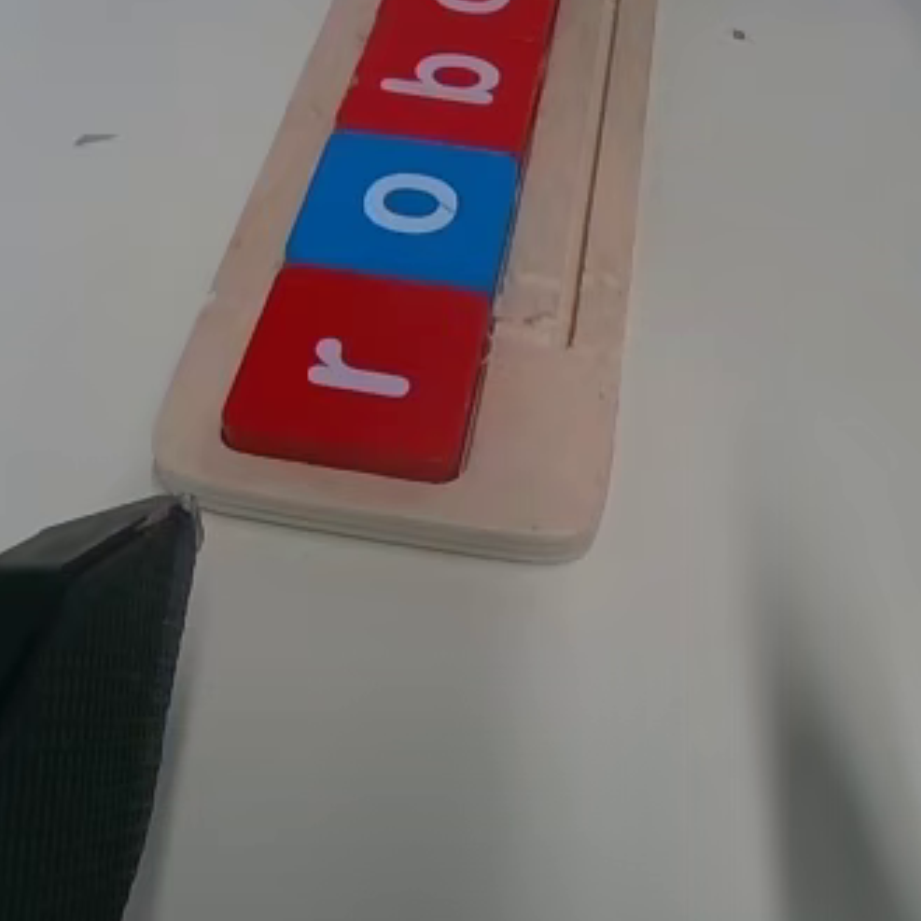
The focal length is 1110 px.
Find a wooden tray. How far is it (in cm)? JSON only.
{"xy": [527, 496], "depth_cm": 16.0}
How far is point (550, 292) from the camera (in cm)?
18.2
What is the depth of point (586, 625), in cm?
15.2
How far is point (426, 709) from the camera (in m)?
0.14
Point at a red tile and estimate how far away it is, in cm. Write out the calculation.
Location: (359, 376)
Endpoints: (247, 355), (476, 391)
Size in the image = sqrt((476 - 247)^2 + (391 - 355)^2) = 232 px
True size ≈ 3.4 cm
Distance = focal length * true size / size in the image = 1110 * 3.4 / 232 = 16.3 cm
